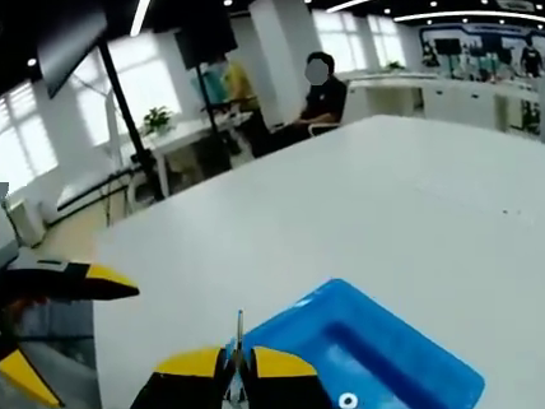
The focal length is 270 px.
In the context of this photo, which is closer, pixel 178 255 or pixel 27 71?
pixel 178 255

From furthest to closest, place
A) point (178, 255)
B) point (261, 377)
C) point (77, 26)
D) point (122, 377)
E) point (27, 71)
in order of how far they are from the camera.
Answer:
point (27, 71) → point (77, 26) → point (178, 255) → point (122, 377) → point (261, 377)

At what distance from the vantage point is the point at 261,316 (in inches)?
10.92

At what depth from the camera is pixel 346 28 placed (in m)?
4.39

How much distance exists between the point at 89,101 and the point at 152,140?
1.80m

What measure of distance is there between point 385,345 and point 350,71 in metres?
5.42

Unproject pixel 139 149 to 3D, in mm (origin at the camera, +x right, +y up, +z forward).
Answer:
(-455, 196, 835)

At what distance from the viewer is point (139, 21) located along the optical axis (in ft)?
8.84

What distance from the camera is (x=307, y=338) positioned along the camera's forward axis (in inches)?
9.07

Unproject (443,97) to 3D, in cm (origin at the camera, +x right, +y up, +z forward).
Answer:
(165.1, 100.6, 201.5)

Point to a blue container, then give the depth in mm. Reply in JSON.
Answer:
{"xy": [422, 363], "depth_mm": 152}

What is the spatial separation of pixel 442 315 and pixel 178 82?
14.100 feet

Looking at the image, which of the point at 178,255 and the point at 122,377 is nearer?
the point at 122,377

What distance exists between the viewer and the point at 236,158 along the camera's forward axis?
2.49 meters

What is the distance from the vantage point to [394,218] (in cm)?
39.0

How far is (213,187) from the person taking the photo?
685mm

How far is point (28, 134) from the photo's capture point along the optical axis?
101.50 inches

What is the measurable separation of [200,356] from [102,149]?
4107mm
